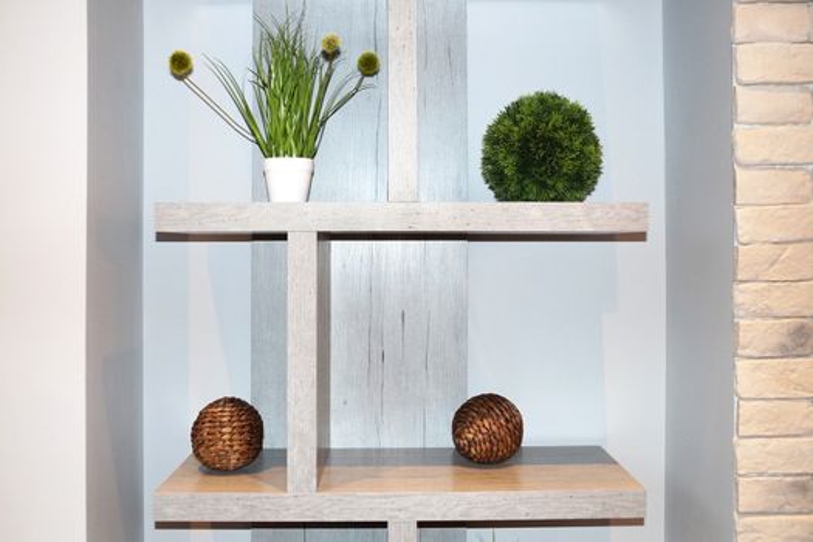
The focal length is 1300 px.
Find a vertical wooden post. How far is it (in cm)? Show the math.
Position in the image: (307, 356)
Edges: (304, 490), (310, 233)
Apparent size = √((310 - 304)² + (490 - 233)²) = 257 px
Real size ≈ 45.1 cm
Distance = focal length × real size / apparent size = 1300 × 45.1 / 257 = 228.1 cm
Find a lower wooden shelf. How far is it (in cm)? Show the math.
Position in the image: (409, 488)
Edges: (158, 493), (641, 488)
Apparent size = √((641 - 158)² + (493 - 488)²) = 483 px
Real size ≈ 85.8 cm
Distance = focal length × real size / apparent size = 1300 × 85.8 / 483 = 230.9 cm
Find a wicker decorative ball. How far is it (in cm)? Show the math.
Position in the image: (228, 434)
Edges: (203, 463), (251, 406)
Apparent size = √((251 - 203)² + (463 - 406)²) = 75 px
Real size ≈ 13.7 cm
Distance = focal length × real size / apparent size = 1300 × 13.7 / 75 = 237.5 cm
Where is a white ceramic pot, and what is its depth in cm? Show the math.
Position in the image: (288, 178)
Edges: (265, 180), (312, 177)
Apparent size = √((312 - 265)² + (180 - 177)²) = 47 px
Real size ≈ 8.4 cm
Distance = focal length × real size / apparent size = 1300 × 8.4 / 47 = 232.3 cm
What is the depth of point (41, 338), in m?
2.303
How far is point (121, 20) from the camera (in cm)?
249.7
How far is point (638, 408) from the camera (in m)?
2.666
